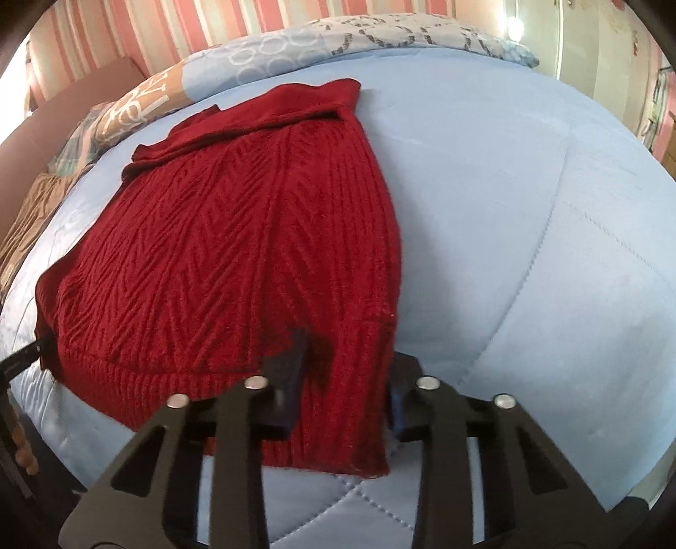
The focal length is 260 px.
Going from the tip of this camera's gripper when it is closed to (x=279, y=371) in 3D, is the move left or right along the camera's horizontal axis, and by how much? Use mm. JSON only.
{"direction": "left", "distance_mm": 22}

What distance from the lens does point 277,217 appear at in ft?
0.57

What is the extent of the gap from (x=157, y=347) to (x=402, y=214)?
183mm

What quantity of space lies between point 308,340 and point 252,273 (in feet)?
0.19

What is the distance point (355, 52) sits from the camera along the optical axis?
1.879ft

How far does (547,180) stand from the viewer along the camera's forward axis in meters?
0.17

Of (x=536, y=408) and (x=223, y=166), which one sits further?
(x=223, y=166)

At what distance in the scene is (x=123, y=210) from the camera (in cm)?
25.4

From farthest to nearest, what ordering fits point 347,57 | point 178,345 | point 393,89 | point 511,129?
point 347,57 → point 393,89 → point 511,129 → point 178,345

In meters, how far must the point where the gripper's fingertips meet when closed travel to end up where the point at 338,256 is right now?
0.04

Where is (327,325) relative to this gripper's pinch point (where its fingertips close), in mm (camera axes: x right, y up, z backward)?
(-6, 11, 9)

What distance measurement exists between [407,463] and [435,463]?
0.06 m

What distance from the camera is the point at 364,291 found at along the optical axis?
11.7 cm

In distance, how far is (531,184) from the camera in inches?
6.80

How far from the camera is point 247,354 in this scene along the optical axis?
4.68 inches

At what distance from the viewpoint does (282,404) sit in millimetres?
71

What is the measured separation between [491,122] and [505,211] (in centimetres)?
18.1

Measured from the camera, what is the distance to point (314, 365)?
11.2 cm

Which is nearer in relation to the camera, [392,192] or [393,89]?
[392,192]

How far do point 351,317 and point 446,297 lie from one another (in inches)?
2.29

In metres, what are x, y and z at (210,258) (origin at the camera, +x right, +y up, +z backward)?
(-0.086, 0.008, -0.162)

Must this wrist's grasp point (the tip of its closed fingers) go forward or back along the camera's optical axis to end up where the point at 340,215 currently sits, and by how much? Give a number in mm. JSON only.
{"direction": "forward", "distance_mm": 30}

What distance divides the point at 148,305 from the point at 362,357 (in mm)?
150

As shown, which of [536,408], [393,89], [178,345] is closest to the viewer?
[536,408]

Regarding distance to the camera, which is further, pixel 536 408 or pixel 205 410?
pixel 536 408

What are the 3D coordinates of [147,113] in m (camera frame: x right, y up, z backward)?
(-0.715, 0.587, -0.646)

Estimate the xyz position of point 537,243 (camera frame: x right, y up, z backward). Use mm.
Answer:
(136, 18, -140)
